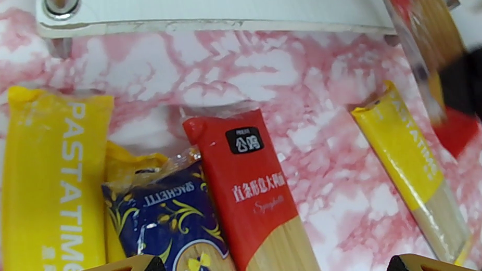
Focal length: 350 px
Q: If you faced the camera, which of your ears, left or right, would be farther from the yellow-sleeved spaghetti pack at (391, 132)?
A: right
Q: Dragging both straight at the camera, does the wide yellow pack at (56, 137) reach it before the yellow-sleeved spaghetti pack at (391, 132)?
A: yes
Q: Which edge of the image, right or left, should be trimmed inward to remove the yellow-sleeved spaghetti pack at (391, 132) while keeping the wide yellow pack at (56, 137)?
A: right
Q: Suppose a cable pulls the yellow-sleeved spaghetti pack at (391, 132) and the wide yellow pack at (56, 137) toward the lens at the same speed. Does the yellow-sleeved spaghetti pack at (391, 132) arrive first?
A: no
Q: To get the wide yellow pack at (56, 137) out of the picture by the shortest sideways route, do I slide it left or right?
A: left
